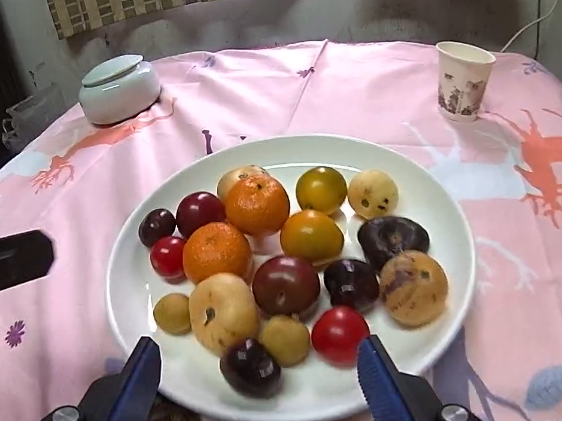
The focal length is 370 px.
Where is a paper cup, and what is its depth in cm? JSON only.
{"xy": [464, 81], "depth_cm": 33.5}
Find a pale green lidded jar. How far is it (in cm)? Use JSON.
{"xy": [120, 89], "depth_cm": 50.1}
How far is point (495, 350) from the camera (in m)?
0.189
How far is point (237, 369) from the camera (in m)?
0.182
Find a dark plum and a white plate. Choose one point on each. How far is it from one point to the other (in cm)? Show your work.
Dark plum: pixel (251, 368), depth ≈ 18.1 cm
White plate: pixel (172, 362), depth ≈ 21.5 cm
Difference across the image ≈ 5.0 cm
Depth difference = 21.5 − 18.1 = 3.4 cm
Total distance = √(difference across the image² + depth difference²) = √(5.0² + 3.4²) = 6.0 cm
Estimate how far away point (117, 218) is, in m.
0.350
